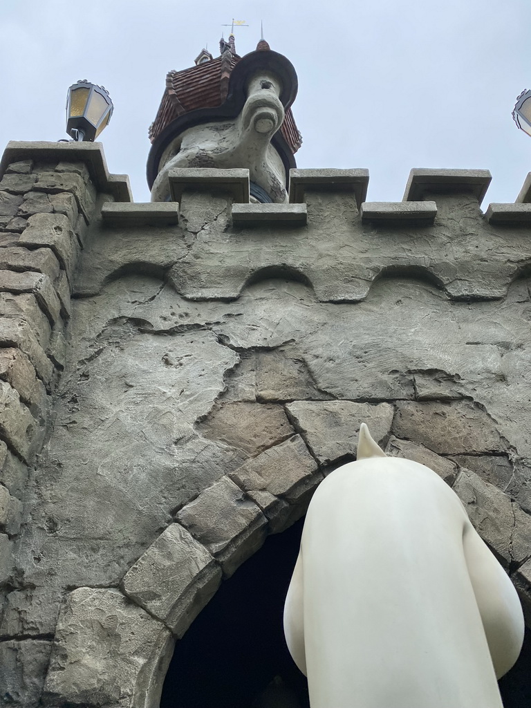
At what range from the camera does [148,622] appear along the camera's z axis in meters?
2.10

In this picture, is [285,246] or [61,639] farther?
[285,246]

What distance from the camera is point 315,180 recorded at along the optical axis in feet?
10.8

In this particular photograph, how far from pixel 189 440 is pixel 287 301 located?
2.94 feet

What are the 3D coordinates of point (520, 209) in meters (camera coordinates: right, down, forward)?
(1.34, -0.76, 3.15)

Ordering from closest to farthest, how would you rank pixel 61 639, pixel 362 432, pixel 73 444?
pixel 362 432 → pixel 61 639 → pixel 73 444

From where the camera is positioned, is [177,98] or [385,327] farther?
[177,98]

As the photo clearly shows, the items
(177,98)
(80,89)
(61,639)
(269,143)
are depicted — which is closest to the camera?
(61,639)

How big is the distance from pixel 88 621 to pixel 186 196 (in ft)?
7.24

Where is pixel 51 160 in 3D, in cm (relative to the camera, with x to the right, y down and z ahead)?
(-117, -105, 326)

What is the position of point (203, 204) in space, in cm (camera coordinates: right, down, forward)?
(-34, -83, 332)

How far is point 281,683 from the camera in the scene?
3.19 metres

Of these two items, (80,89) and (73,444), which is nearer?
(73,444)

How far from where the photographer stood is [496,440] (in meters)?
2.58

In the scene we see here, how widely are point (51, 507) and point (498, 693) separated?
1.84 metres

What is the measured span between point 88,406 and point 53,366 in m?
0.25

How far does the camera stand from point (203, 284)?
3037 millimetres

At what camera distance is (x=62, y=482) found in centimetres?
247

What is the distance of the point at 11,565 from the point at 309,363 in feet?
4.89

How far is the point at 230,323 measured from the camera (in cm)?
293

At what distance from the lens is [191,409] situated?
2.66 metres

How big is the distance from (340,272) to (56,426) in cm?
156

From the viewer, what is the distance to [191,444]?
256 centimetres
